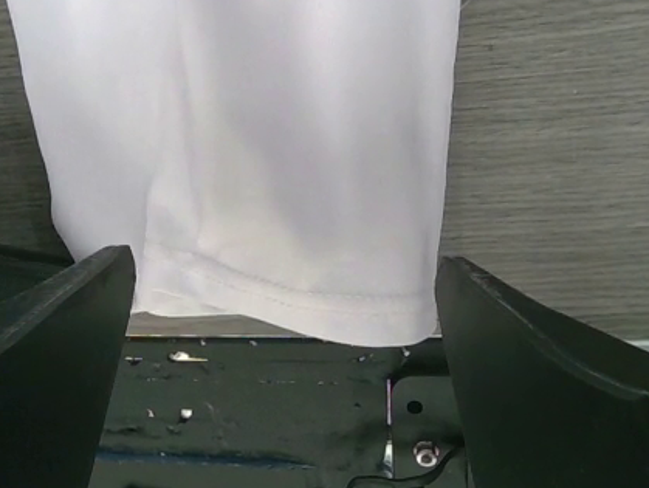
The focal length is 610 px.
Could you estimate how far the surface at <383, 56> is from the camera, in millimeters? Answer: Around 208 mm.
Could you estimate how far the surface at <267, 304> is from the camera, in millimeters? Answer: Around 235 mm.
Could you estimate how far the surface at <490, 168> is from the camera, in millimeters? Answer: Around 226 mm.
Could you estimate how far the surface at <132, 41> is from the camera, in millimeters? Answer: Around 224 mm.
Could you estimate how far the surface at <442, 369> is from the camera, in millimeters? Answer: Around 253 mm.
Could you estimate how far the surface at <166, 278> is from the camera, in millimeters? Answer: Around 241 mm.
